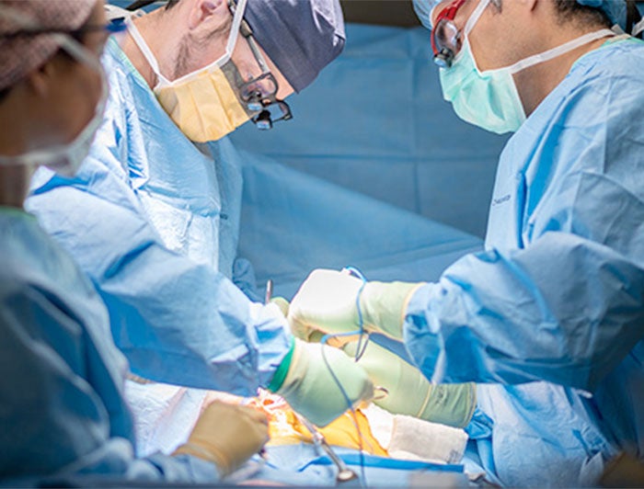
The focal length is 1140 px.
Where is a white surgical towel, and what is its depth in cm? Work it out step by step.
Position in the image: (416, 437)
Opposite edges: (362, 412), (464, 452)
Span in pixels = √((464 − 362)² + (452 − 412)²) = 110 px
Actual span ≈ 16.0 cm
Distance from the camera = focal length × actual span / span in pixels = 1140 × 16.0 / 110 = 165.8 cm
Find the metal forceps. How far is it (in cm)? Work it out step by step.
Position in the image: (328, 450)
Opposite edges: (296, 413), (350, 480)
Span in pixels = √((350 − 296)² + (480 − 413)²) = 86 px
Actual span ≈ 11.6 cm
Distance from the camera = focal length × actual span / span in pixels = 1140 × 11.6 / 86 = 153.8 cm
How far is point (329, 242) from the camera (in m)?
2.259
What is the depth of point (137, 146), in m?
1.796
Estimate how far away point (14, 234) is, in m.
1.263
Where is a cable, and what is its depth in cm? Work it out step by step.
Position in the image: (357, 358)
Opposite edges: (350, 267), (361, 485)
Span in pixels = √((361 − 350)² + (485 − 267)²) = 218 px
Actual span ≈ 32.6 cm
Distance from the camera = focal length × actual span / span in pixels = 1140 × 32.6 / 218 = 170.5 cm
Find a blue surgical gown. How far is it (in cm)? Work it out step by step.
Position in the image: (162, 245)
Opposite edges: (107, 47), (231, 392)
Span in pixels = √((231 − 107)² + (392 − 47)²) = 367 px
Actual span ≈ 48.8 cm
Distance from the camera = focal length × actual span / span in pixels = 1140 × 48.8 / 367 = 151.6 cm
